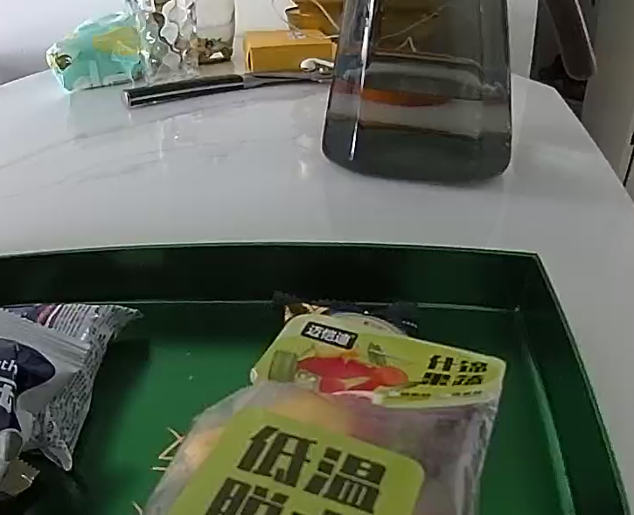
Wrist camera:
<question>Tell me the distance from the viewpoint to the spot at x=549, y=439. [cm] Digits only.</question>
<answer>18.4</answer>
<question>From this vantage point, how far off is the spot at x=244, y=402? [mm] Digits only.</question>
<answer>106</answer>
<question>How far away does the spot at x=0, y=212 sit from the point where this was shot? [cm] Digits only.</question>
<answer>35.2</answer>
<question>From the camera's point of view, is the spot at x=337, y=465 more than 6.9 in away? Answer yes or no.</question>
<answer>No</answer>
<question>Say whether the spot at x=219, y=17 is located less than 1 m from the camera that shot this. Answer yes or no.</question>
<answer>Yes</answer>
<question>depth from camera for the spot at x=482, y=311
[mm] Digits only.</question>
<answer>243</answer>
